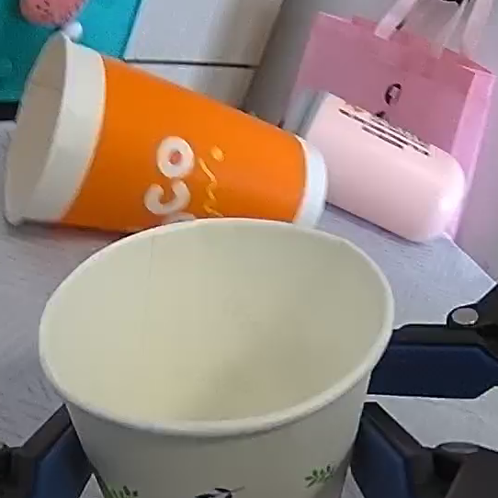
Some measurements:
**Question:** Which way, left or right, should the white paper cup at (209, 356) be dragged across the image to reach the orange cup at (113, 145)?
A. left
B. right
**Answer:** A

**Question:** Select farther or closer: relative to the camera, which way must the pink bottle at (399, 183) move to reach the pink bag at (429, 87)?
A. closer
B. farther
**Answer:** B

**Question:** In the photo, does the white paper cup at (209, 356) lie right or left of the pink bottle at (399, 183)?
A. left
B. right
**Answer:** A

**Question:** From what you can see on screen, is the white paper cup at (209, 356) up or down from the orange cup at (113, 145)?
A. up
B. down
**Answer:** B

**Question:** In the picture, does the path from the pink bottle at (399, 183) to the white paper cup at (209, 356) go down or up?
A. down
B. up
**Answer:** A

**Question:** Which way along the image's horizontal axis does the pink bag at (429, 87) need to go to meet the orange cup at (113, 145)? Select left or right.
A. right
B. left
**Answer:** B

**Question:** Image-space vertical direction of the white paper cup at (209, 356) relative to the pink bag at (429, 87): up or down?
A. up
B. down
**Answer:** B

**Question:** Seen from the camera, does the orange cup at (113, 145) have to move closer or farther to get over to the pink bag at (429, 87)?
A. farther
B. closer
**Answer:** A

